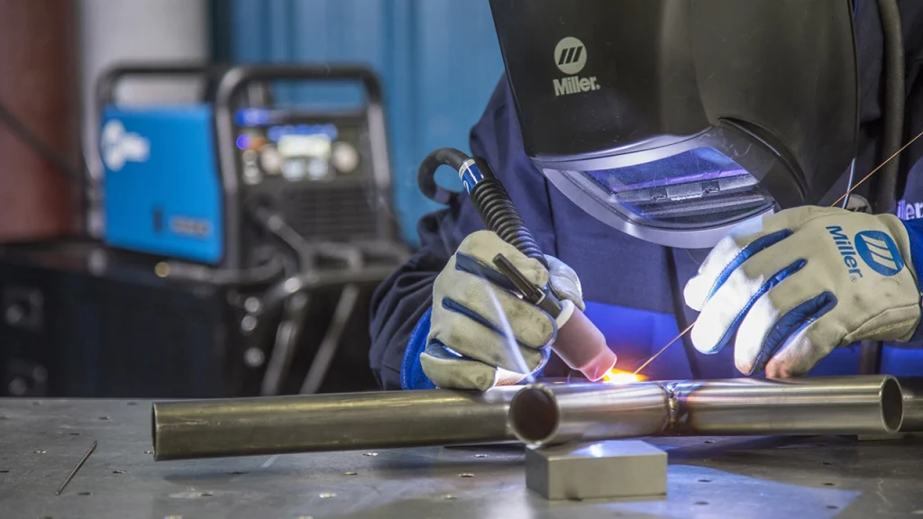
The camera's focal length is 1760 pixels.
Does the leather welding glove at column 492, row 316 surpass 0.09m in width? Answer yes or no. yes
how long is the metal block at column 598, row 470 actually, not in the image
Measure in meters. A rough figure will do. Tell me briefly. Lengthwise, the metal block at column 598, row 470 comes in at around 0.1m.
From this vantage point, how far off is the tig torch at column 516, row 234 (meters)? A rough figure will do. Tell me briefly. The camera is separated from the tig torch at column 516, row 234 by 1.3m.
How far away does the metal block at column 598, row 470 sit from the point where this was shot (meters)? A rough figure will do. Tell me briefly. The metal block at column 598, row 470 sits 1.2m from the camera.
